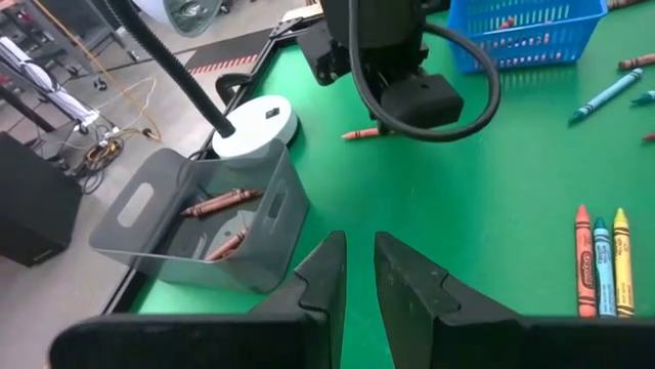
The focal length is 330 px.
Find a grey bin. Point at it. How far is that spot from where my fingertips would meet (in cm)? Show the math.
Where the fingertips would meet: pixel (361, 245), depth ≈ 11.0 cm
Grey bin: pixel (158, 241), depth ≈ 39.6 cm
Ahead = object depth - fingertip depth = 39.6 - 11.0 = 28.6 cm
Right of the fingertips ≈ -21.7 cm
Down from the fingertips ≈ 4.5 cm
Distance = √(ahead² + right² + down²) = √(28.6² + (-21.7)² + 4.5²) = 36.2 cm
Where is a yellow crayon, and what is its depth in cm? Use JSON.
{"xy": [621, 232], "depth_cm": 23.7}
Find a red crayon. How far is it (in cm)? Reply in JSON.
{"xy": [583, 227], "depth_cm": 24.8}
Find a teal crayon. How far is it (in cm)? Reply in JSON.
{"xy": [632, 76], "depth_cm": 32.0}
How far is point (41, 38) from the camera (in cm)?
339.9
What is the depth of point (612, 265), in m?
0.229
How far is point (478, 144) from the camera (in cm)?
34.2
